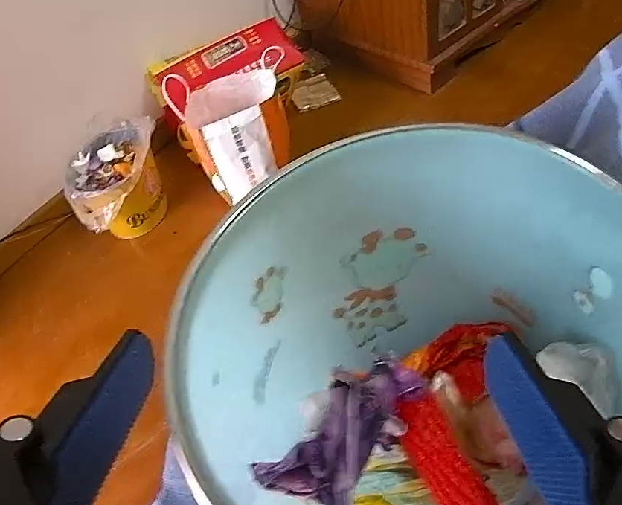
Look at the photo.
> How far back from the lens is the spot at <181, 14> in inches?
About 41.4 inches
> How far back from the lens is the spot at <98, 404> in inches?
About 3.3 inches
> How far back from the lens is the spot at <12, 322> in inches?
About 37.4 inches
